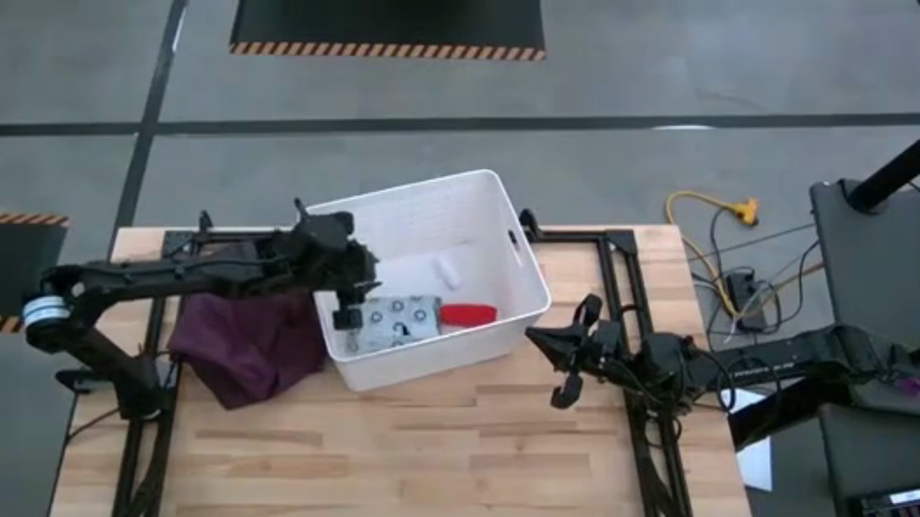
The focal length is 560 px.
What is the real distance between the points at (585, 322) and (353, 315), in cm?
37.1
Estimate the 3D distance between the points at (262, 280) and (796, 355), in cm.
77.0
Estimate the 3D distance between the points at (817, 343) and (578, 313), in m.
0.330
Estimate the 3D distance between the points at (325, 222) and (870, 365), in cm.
81.1
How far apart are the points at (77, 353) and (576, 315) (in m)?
0.761
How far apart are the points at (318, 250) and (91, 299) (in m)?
0.280
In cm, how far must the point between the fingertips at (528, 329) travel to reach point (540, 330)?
1.9
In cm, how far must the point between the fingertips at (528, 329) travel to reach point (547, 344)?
3.8
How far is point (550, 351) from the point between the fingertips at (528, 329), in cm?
5.0
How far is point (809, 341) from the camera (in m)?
0.800
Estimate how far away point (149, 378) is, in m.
0.906
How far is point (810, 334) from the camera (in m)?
0.802
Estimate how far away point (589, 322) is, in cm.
89.1
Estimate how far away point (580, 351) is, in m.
0.851
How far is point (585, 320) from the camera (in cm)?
89.1
